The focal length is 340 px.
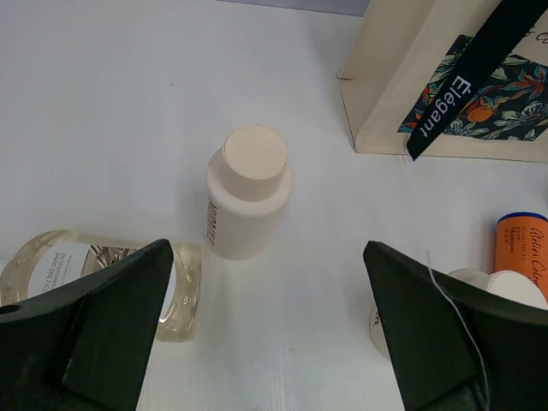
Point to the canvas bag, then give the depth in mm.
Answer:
[385, 77], 388 mm

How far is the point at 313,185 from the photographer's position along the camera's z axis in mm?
413

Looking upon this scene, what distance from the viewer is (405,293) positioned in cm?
10.8

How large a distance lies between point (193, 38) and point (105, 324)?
485mm

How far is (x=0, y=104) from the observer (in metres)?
0.378

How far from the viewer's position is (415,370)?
0.101m

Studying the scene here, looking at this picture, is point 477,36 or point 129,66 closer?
point 477,36

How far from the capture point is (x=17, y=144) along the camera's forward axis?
1.185ft

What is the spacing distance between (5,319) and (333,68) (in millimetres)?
526

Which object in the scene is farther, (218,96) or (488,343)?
(218,96)

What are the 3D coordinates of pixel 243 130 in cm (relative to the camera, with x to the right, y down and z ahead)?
(-2.2, -5.5, 23.6)

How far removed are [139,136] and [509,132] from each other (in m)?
0.493

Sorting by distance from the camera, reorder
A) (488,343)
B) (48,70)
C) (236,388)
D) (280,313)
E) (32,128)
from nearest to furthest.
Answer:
(488,343) → (236,388) → (280,313) → (32,128) → (48,70)

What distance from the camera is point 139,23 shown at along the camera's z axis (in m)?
0.475

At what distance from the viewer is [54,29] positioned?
44.1 cm

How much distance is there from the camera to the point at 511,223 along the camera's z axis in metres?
0.401

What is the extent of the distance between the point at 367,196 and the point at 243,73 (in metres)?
0.244

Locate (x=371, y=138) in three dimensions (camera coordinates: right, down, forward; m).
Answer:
(0.128, -0.094, 0.443)
